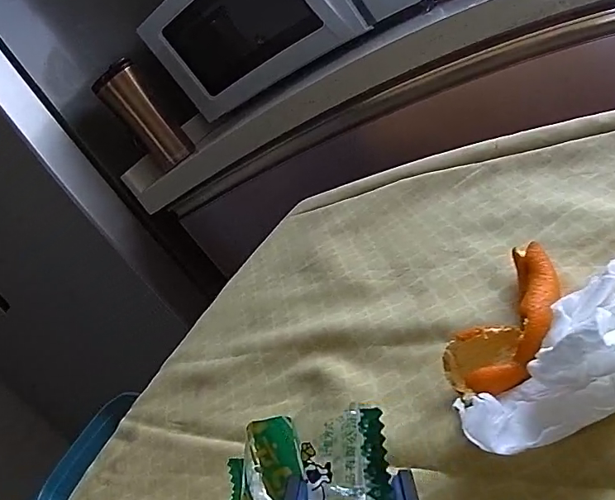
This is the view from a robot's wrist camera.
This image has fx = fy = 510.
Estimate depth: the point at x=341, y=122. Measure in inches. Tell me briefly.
The camera is separated from the point at x=341, y=122 by 24.6 in.

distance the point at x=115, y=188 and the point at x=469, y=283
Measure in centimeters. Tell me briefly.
Measured point to point, the point at x=115, y=188 and the point at x=469, y=283 are 70.4 cm apart.

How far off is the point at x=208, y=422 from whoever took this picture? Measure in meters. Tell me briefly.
Relative to the camera, the point at x=208, y=422 sits at a depth of 0.281 m.

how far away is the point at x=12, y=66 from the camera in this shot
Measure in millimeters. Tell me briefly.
Seen from the camera, the point at x=12, y=66 lies at a depth of 712 mm.

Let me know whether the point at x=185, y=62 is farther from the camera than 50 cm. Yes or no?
Yes.

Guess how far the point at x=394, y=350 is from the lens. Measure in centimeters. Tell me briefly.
From the viewpoint of this photo, the point at x=394, y=350 is 23.6 cm away.

